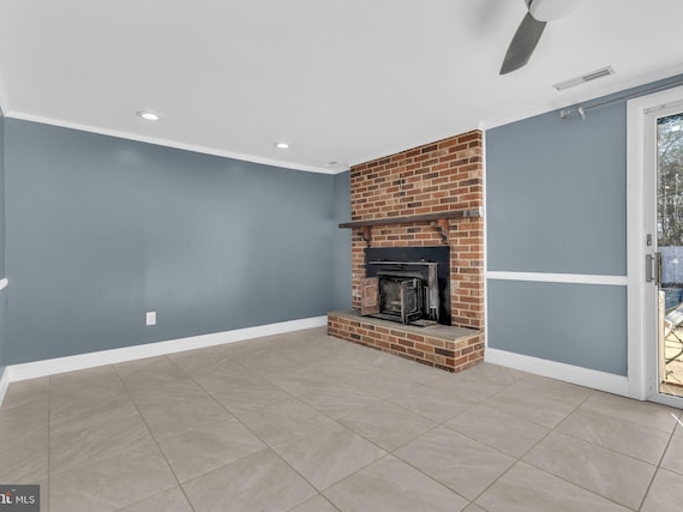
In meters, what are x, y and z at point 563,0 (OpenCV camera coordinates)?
(0.91, -1.04, 1.43)

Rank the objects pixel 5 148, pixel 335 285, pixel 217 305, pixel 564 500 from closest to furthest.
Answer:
pixel 564 500 → pixel 5 148 → pixel 217 305 → pixel 335 285

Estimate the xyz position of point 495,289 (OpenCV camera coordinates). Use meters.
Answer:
(1.42, 0.31, 3.25)

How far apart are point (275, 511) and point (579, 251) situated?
2.69 metres

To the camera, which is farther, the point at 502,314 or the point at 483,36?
the point at 502,314

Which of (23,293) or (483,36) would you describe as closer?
(483,36)

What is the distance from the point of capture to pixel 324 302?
4.92 metres

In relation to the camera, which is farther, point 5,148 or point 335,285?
point 335,285

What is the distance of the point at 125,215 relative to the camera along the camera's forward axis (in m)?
3.40

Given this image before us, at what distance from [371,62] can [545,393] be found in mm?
2579

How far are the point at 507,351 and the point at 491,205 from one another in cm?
134

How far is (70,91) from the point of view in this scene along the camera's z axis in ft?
8.18

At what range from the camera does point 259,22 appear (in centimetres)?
177

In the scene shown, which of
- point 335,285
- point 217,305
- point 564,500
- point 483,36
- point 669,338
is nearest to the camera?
point 564,500

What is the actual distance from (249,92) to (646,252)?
3004 mm

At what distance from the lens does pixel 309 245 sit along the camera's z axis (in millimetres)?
4781

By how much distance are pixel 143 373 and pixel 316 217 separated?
2748 millimetres

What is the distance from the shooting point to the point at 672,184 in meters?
2.36

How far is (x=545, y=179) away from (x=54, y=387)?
425cm

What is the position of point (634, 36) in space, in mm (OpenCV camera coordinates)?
(1614, -1210, 1933)

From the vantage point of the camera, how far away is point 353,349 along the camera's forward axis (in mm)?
3721

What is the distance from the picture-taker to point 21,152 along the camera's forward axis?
9.57 ft

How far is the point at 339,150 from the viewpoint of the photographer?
4.03 meters
